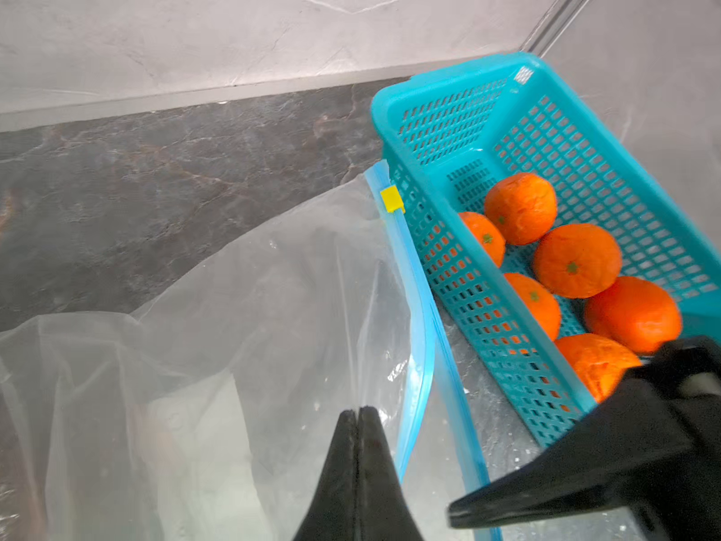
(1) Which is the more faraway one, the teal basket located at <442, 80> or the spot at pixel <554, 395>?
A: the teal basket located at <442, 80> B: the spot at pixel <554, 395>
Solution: A
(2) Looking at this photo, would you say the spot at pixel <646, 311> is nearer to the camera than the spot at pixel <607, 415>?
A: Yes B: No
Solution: B
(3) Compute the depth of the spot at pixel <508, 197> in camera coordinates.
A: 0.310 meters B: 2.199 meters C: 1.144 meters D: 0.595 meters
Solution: A
